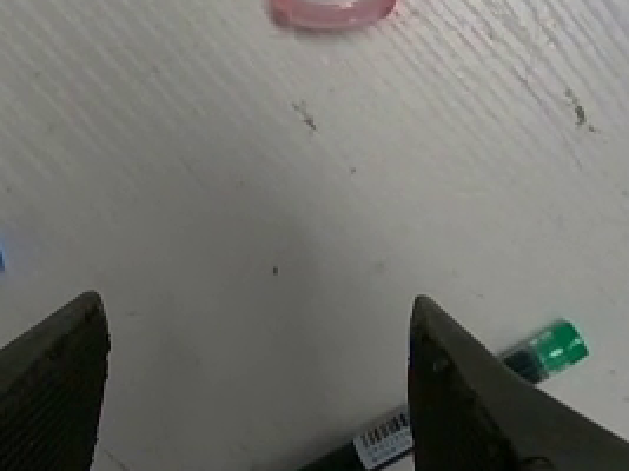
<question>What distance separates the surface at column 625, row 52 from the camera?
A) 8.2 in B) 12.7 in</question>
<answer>A) 8.2 in</answer>
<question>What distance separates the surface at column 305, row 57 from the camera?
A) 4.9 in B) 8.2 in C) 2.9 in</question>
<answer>B) 8.2 in</answer>
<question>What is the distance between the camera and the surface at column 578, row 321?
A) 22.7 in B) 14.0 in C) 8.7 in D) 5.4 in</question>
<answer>C) 8.7 in</answer>
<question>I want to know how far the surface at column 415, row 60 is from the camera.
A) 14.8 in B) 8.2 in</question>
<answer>B) 8.2 in</answer>
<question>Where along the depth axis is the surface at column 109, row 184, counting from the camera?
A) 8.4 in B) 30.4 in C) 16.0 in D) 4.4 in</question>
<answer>A) 8.4 in</answer>
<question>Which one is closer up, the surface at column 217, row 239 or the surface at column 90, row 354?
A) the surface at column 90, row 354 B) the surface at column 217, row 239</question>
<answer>A) the surface at column 90, row 354</answer>
